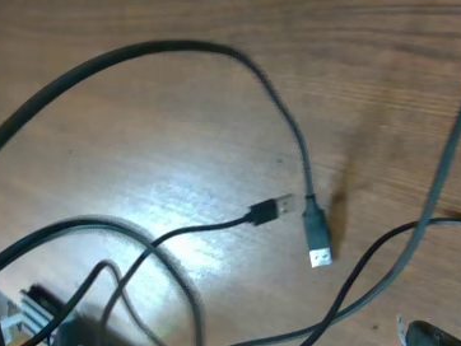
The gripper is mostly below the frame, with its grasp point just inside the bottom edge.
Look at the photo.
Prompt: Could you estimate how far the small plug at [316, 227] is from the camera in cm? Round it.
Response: 27 cm.

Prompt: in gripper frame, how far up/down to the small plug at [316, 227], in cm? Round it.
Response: Down 6 cm.

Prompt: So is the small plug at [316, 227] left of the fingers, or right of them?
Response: Right!

